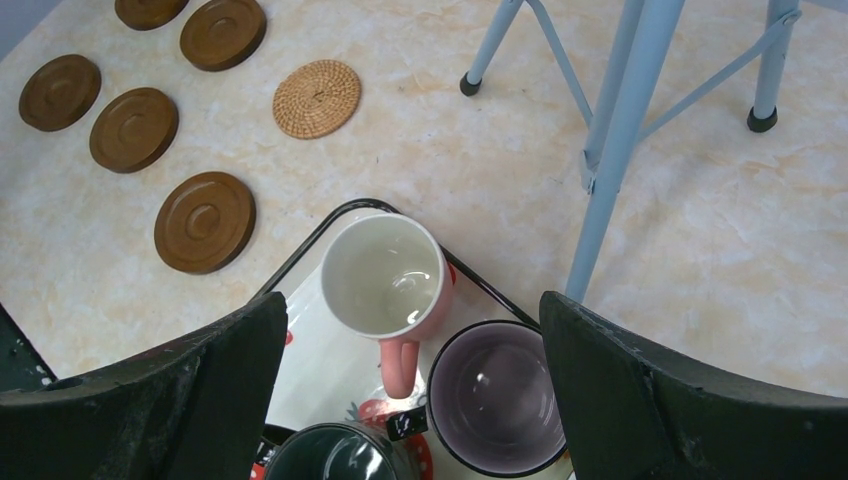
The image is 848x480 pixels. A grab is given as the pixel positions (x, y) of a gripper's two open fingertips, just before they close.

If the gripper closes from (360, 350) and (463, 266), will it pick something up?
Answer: Yes

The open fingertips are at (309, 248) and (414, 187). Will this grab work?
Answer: No

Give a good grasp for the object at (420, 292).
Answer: [[349, 338], [456, 262]]

